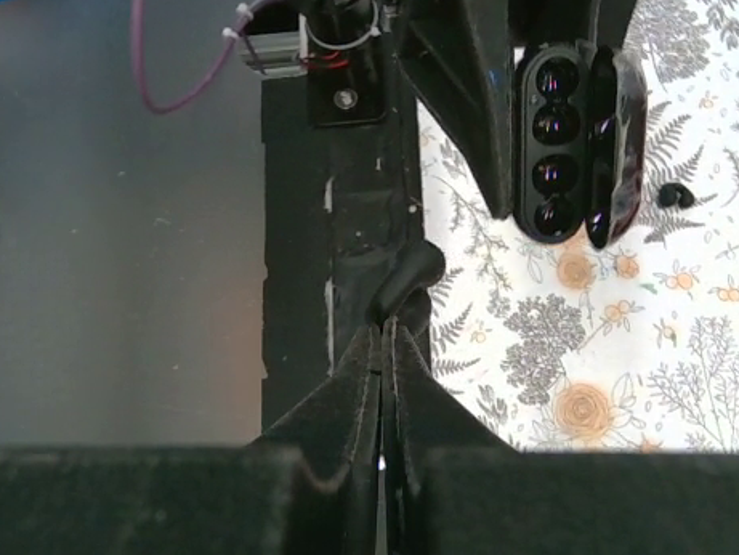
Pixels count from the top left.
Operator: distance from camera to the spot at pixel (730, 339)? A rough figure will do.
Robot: ~46 centimetres
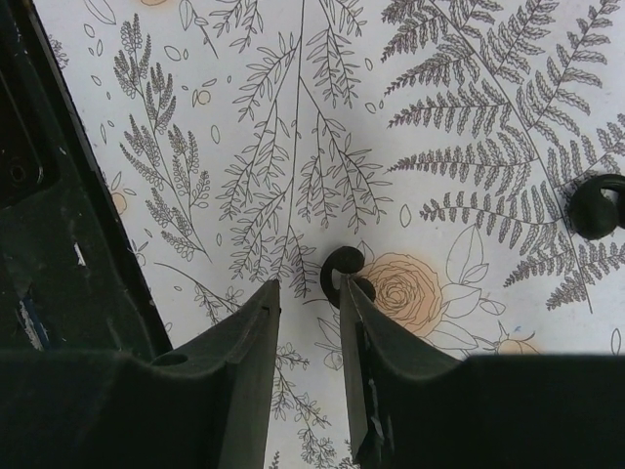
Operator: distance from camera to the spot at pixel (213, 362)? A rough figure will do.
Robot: ~7 centimetres
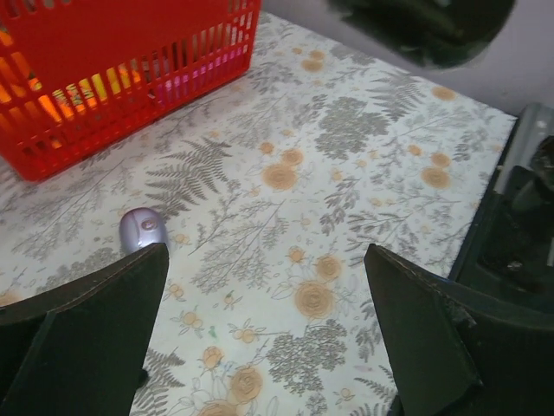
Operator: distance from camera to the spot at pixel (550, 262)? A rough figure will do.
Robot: ~40 centimetres
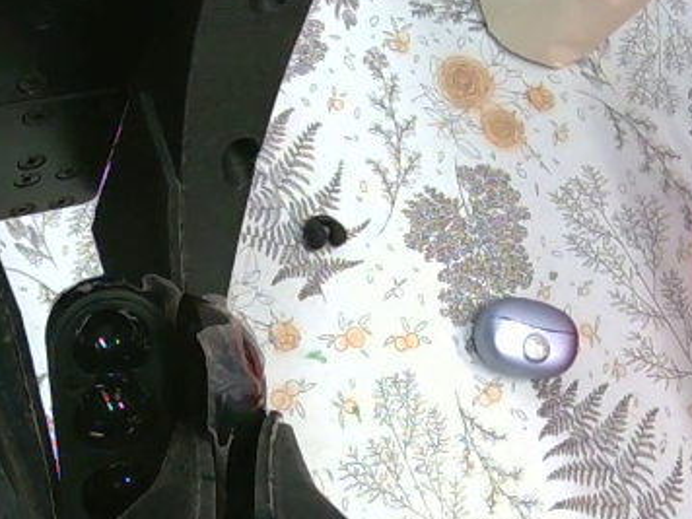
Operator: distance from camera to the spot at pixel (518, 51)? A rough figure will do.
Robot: ~56 centimetres
